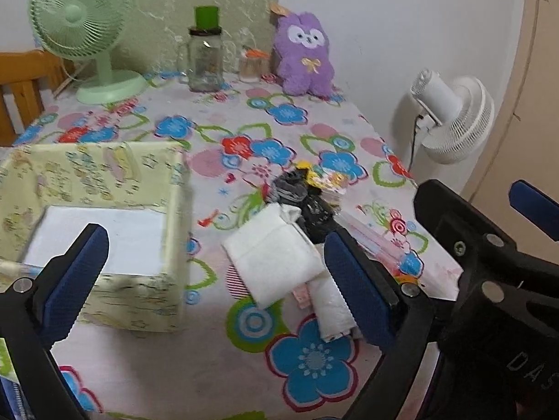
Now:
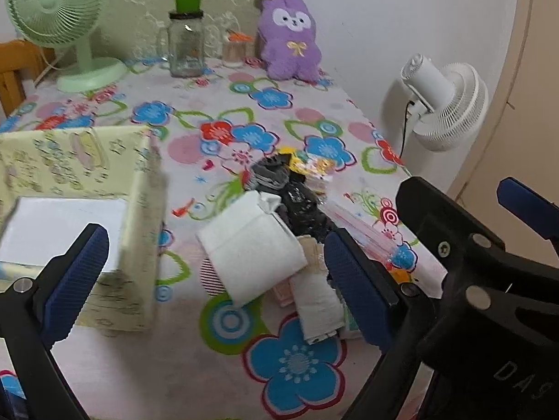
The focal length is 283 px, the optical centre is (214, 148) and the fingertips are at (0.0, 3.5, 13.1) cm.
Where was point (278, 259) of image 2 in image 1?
[298, 265]
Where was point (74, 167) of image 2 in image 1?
[106, 179]
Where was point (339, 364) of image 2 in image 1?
[352, 361]
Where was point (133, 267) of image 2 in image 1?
[175, 272]
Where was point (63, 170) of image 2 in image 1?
[95, 181]
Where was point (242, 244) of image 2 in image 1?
[265, 252]
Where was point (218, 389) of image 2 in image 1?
[243, 385]
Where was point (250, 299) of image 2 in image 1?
[272, 302]
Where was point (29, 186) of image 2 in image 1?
[59, 196]
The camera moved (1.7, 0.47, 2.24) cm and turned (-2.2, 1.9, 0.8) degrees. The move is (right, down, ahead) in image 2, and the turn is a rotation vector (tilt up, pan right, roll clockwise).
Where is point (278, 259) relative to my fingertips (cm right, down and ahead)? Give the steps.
Match in image 1: (298, 265)
Lens distortion: too large to triangulate
Depth by eye ≈ 21.2 cm
Right of the camera ≈ 5.1 cm
Down from the camera ≈ 8.9 cm
From the fingertips = (right, down, depth) - fingertips = (5.1, 8.9, 21.2) - (0.0, 3.5, 13.1) = (5.1, 5.4, 8.1) cm
Would the fingertips close on that exact spot? no
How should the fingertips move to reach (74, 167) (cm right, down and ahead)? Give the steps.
Match in image 1: (106, 179)
Lens distortion: too large to triangulate
Depth by eye ≈ 26.4 cm
Right of the camera ≈ -14.3 cm
Down from the camera ≈ 2.0 cm
From the fingertips = (right, down, depth) - fingertips = (-14.3, 2.0, 26.4) - (0.0, 3.5, 13.1) = (-14.3, -1.5, 13.3) cm
Would the fingertips close on that exact spot? no
